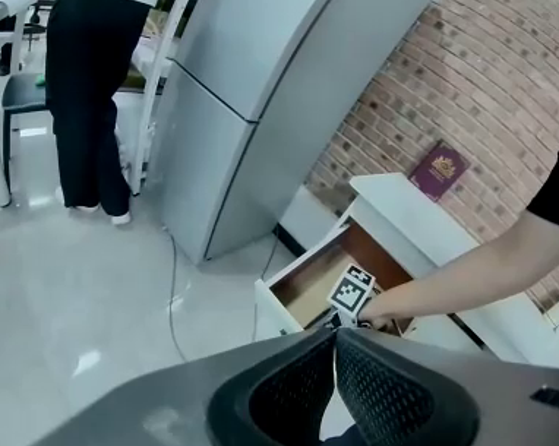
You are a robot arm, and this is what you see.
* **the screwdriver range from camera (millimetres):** Not found.
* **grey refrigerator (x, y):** 283,69
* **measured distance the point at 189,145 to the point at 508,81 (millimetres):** 1244
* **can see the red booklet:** Yes.
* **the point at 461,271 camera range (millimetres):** 252
